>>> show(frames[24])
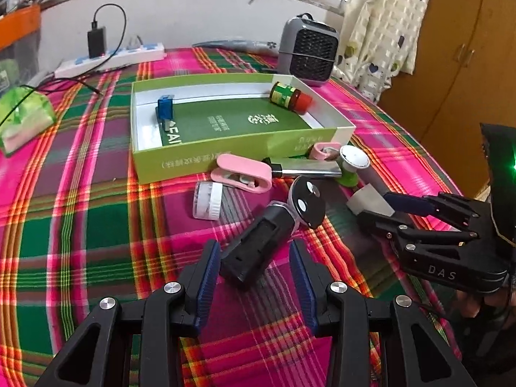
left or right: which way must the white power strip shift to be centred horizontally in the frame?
right

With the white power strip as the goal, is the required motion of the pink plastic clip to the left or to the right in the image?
left

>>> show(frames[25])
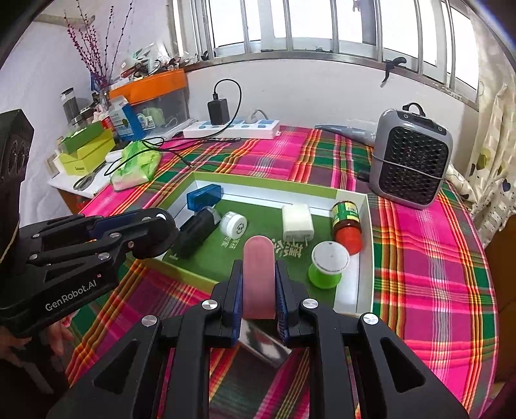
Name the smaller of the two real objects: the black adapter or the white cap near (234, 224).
white cap

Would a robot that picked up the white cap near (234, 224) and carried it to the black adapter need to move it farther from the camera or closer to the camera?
farther

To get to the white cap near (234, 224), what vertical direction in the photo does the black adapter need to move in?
down

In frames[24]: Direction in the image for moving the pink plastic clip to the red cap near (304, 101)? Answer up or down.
up

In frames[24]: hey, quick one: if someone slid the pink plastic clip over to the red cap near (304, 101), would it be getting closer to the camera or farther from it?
farther

